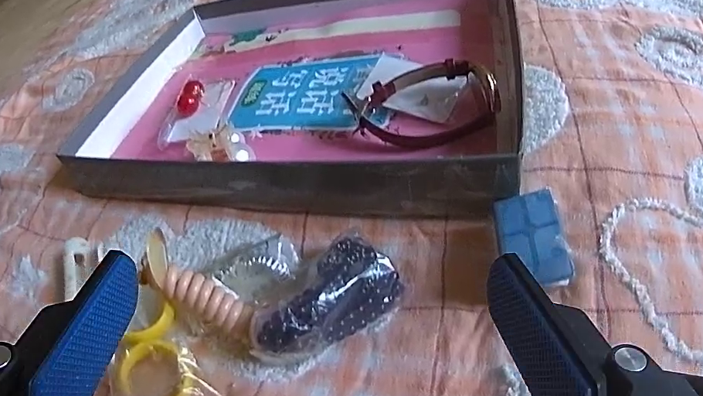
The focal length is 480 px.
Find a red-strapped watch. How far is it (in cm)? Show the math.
Position in the image: (455, 68)
Edge pixels: (359, 130), (497, 84)
Apparent span = sqrt((497 - 359)^2 + (130 - 84)^2) = 145 px
Actual span ≈ 8.4 cm
Distance from the camera = focal length * actual span / apparent span = 480 * 8.4 / 145 = 27.8 cm
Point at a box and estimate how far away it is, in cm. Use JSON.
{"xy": [416, 15], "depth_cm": 38.8}
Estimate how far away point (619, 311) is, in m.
0.159
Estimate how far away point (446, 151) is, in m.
0.261
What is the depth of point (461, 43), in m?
0.342
